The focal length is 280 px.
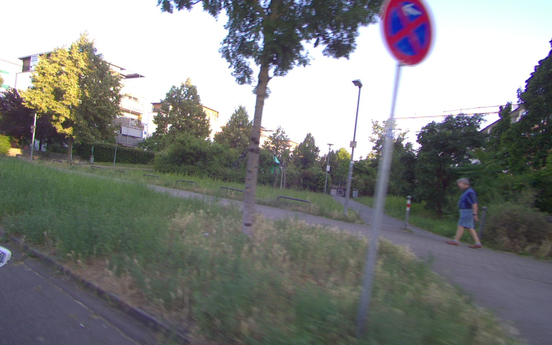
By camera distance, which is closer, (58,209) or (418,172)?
(58,209)

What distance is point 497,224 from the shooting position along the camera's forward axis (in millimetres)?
7790

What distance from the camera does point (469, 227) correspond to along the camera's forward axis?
7236mm

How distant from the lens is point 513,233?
7445mm

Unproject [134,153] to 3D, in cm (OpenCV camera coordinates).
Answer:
(-2094, -384, 4154)

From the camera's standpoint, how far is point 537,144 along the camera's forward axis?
20.3m

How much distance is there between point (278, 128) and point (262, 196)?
149ft

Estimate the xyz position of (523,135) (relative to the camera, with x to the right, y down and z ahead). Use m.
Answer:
(18.66, -3.28, 21.51)

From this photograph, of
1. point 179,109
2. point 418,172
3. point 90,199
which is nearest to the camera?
point 90,199

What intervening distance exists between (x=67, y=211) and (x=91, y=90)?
22.9 metres

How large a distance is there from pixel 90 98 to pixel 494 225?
27.1 meters

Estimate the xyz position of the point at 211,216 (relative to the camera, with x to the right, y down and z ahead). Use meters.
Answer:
(-1.54, 0.82, 6.64)

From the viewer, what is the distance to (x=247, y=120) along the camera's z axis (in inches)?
1818

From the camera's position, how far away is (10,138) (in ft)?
99.2

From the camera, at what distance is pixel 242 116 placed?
44993 mm

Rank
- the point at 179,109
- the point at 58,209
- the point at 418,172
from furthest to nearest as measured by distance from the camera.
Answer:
the point at 179,109 → the point at 418,172 → the point at 58,209

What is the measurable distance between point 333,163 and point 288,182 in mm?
52729

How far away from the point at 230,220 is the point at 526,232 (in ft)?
24.9

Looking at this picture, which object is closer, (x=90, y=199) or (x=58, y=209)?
(x=58, y=209)

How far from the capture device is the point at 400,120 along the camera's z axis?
2374 millimetres

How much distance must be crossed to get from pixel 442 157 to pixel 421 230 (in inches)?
175

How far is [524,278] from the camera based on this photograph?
16.6 ft
